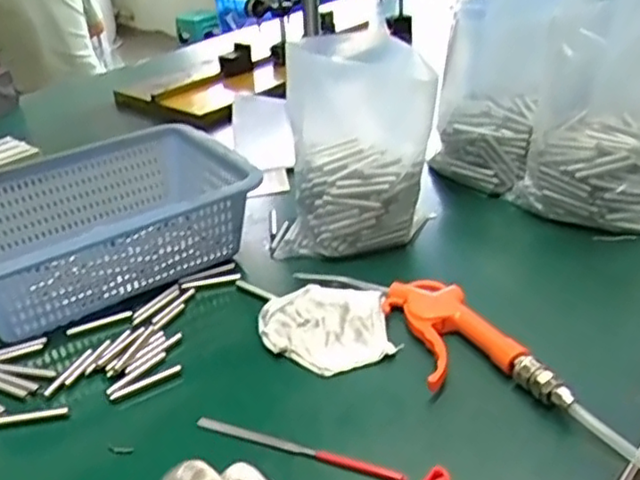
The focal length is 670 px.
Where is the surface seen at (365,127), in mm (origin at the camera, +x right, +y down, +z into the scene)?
(45, -114, 676)

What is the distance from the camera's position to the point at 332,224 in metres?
0.678

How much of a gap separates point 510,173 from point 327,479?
0.450 meters

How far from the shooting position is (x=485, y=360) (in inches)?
20.87

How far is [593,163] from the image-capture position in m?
0.664

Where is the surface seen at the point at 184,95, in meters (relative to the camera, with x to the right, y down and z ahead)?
(-0.243, -0.261, 1.206)

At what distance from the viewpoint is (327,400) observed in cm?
51.1

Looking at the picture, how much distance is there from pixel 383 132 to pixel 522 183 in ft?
0.609

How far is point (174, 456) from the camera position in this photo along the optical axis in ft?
1.572

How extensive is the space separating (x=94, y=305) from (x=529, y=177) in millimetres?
468

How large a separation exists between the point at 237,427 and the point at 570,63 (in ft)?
1.473

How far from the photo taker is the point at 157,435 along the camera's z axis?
1.624 feet

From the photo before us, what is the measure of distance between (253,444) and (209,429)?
37mm

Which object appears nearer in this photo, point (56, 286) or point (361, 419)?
point (361, 419)

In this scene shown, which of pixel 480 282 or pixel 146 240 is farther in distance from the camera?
pixel 480 282

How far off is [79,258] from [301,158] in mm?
251

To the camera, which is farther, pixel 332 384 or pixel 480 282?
pixel 480 282

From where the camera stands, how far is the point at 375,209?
0.653 meters

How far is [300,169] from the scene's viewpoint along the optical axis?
2.262 ft

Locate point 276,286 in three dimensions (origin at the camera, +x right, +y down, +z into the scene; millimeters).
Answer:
(-58, 62, 894)

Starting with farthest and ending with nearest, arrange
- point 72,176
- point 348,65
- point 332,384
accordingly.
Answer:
point 72,176 → point 348,65 → point 332,384

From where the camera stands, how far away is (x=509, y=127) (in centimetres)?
76.5

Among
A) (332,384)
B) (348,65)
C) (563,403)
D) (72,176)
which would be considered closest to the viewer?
(563,403)
